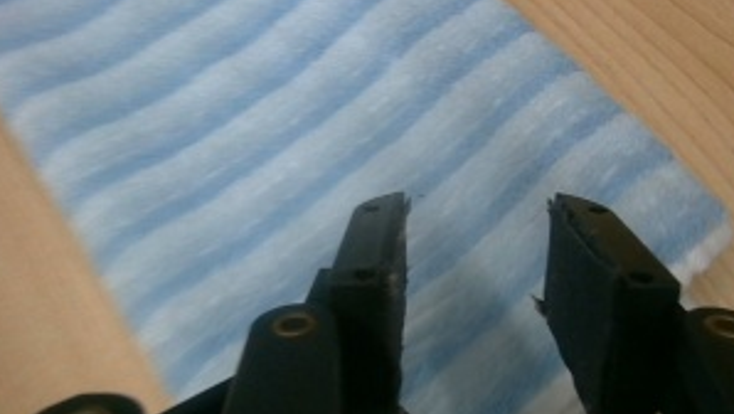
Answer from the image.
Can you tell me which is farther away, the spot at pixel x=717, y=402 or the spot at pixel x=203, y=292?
The spot at pixel x=203, y=292.
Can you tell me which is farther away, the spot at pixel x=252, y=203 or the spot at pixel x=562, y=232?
The spot at pixel x=252, y=203.
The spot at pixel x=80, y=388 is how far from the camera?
159mm.
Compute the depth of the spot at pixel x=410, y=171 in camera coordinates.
166mm.
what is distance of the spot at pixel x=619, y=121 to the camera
164mm.
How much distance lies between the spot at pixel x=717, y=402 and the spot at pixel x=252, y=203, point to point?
138mm.
